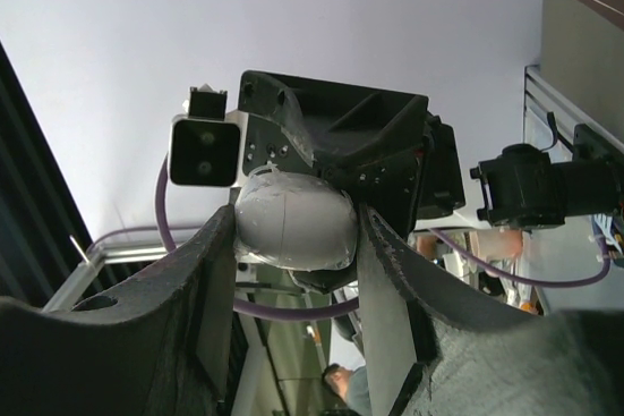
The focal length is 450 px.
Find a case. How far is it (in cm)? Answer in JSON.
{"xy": [295, 217], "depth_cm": 13.5}
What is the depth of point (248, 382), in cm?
364.0
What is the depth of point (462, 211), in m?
0.494
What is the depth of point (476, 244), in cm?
94.7
